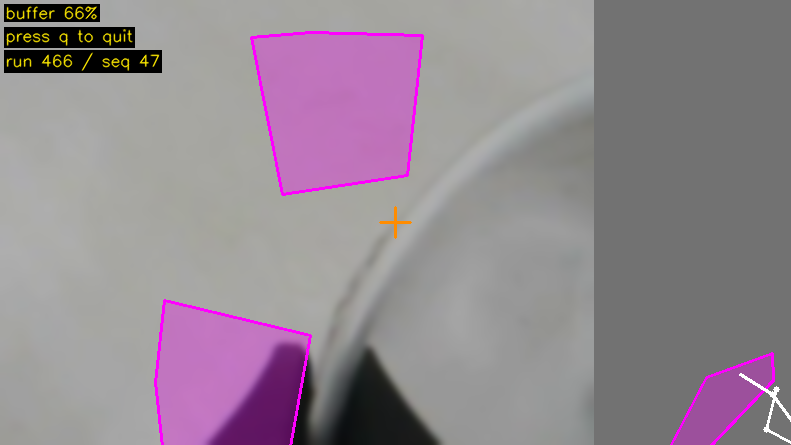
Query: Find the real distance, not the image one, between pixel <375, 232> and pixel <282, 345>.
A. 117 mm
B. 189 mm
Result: B.
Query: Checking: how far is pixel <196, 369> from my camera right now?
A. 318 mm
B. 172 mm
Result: A.
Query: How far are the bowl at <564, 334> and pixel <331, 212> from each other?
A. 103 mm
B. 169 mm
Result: B.
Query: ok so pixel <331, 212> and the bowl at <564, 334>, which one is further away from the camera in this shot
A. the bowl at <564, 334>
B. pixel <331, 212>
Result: B.
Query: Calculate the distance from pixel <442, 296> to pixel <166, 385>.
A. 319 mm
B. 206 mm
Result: B.
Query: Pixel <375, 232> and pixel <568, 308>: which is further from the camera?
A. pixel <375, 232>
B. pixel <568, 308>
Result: A.
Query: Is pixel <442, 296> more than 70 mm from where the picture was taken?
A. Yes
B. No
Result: A.
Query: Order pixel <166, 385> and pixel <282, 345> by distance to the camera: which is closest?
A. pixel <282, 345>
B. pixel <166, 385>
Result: A.
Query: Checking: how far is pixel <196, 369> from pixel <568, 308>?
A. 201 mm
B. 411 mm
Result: A.
